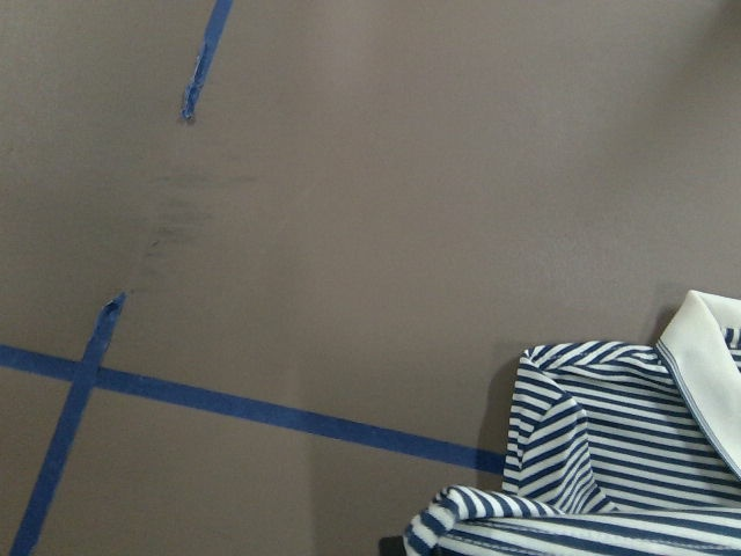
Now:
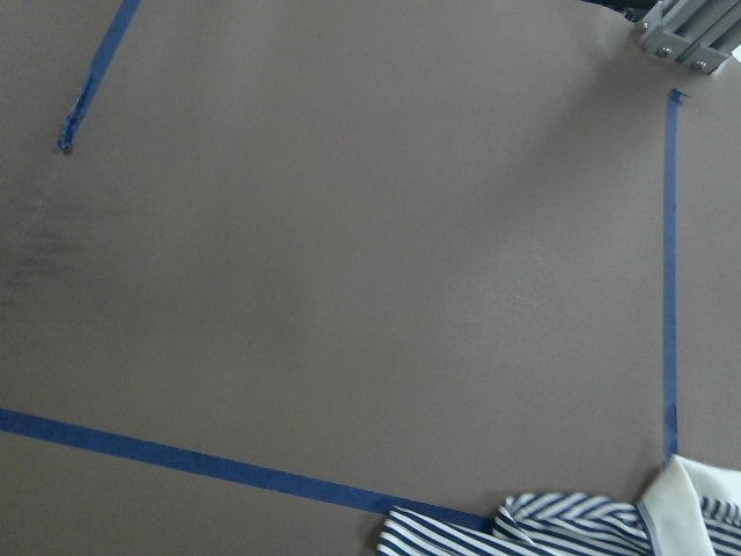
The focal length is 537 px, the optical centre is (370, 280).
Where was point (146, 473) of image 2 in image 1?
[294, 437]
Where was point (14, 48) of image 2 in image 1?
[130, 21]
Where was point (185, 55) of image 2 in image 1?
[295, 17]
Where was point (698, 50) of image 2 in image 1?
out of view
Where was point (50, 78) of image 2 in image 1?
[167, 49]
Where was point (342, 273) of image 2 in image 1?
[470, 233]
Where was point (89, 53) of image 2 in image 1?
[202, 23]
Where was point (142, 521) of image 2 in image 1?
[294, 485]
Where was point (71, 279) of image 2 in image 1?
[205, 247]
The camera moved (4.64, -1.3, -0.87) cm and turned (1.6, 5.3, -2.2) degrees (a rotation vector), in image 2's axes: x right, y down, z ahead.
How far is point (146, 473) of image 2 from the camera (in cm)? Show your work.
Same point in image 1: (294, 437)
Lens distortion: small
With the camera's turn undone = (294, 437) rotated by (-1.6, -5.3, 2.2) degrees = (235, 452)
Shift in x = 235 - 146 = 89 px
Pixels from centre = 235 - 370 = -135 px
Depth = (focal length · move right - pixels from centre · move ahead) / shift = (537 · 4.64 - (-135) · (-0.87)) / 89 = (2491.68 - 117.45) / 89 = 2374.23 / 89 = 26.7 cm
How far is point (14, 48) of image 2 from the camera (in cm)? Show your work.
Same point in image 1: (130, 21)
Lens distortion: small
With the camera's turn undone = (130, 21) rotated by (-1.6, -5.3, 2.2) degrees = (82, 18)
Shift in x = 82 - 14 = 68 px
Pixels from centre = 82 - 370 = -288 px
Depth = (focal length · move right - pixels from centre · move ahead) / shift = (537 · 4.64 - (-288) · (-0.87)) / 68 = (2491.68 - 250.56) / 68 = 2241.12 / 68 = 33.0 cm
